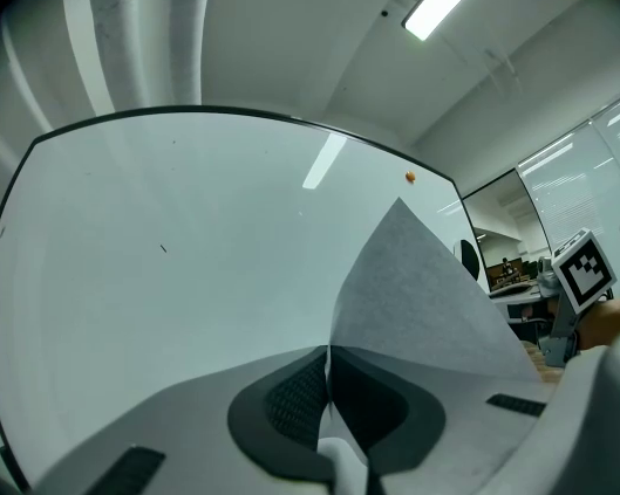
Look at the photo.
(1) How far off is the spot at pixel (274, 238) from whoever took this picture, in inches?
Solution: Roughly 8.5 in
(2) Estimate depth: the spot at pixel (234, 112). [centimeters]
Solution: Roughly 27.1 cm
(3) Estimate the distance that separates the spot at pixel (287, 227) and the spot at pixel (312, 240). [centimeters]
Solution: Roughly 3.6 cm
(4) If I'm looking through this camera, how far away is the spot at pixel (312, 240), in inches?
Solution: Roughly 9.2 in
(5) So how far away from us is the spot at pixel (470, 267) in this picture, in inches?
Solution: Roughly 12.2 in
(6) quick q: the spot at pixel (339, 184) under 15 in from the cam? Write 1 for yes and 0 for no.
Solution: 1
